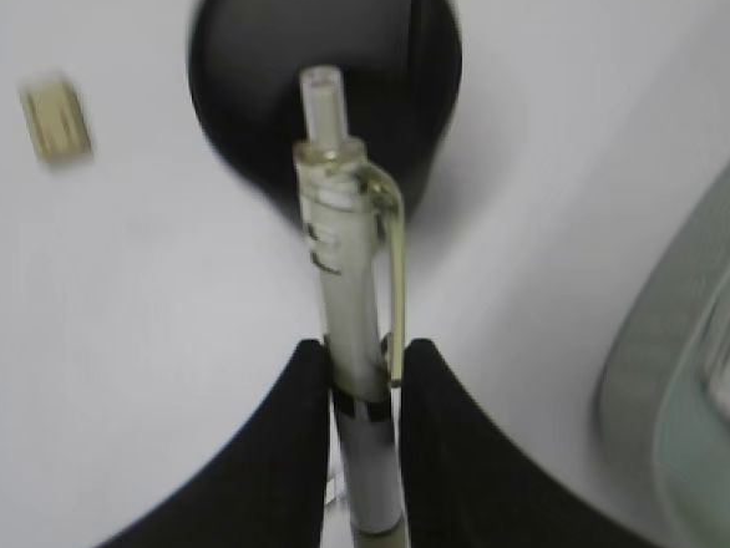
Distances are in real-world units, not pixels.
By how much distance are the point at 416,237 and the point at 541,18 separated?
0.418 ft

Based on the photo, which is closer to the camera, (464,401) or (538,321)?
(464,401)

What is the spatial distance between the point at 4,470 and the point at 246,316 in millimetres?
132

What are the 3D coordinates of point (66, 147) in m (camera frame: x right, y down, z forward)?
(-0.150, -0.064, 0.310)

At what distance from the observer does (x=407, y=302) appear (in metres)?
0.295

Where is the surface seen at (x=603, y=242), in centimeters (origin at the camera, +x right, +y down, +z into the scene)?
(11.5, -1.5, 29.4)

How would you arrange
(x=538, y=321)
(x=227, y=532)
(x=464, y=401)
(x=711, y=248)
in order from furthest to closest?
(x=538, y=321) → (x=711, y=248) → (x=464, y=401) → (x=227, y=532)

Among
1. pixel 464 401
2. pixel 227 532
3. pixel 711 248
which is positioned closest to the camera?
pixel 227 532

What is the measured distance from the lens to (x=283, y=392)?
0.318 ft

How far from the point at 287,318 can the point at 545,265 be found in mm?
127

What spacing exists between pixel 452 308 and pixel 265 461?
0.222m

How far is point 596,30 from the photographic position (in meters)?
0.303

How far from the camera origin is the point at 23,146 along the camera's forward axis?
313 millimetres

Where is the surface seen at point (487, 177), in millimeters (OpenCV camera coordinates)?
(60, -48, 299)

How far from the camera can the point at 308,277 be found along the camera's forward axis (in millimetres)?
299

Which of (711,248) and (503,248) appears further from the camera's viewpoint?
(503,248)

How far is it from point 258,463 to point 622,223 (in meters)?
0.261

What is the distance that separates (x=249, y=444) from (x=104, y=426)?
0.795 feet

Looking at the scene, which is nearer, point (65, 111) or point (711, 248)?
point (711, 248)

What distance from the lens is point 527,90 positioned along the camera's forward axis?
30.2 cm

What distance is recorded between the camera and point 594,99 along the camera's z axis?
0.984 feet

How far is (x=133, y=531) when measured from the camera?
0.212 ft

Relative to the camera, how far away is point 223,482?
74mm
